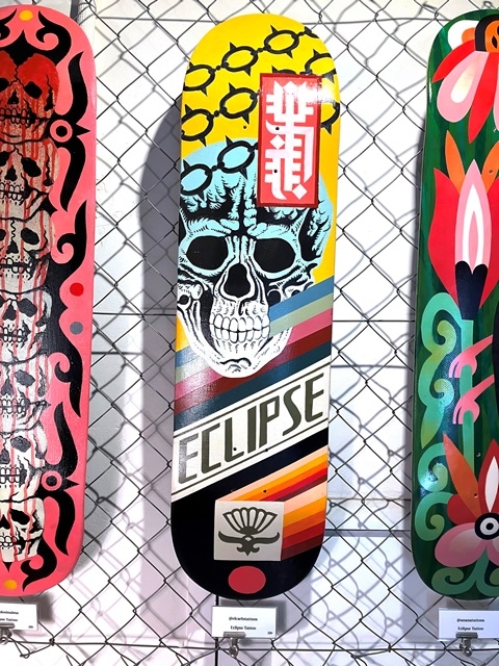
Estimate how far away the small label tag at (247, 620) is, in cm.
75.0
